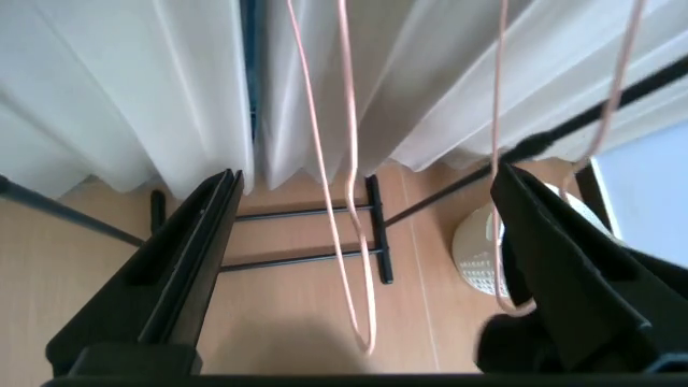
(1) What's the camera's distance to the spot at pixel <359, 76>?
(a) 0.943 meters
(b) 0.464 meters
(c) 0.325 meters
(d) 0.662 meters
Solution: d
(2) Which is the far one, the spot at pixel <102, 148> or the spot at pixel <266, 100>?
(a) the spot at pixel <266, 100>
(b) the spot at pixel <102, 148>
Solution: b
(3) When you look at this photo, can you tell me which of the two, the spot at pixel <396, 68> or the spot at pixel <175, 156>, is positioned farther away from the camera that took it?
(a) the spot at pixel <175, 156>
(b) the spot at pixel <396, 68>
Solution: a
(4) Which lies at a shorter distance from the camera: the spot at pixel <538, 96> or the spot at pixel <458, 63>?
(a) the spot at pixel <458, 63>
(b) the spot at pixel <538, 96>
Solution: a
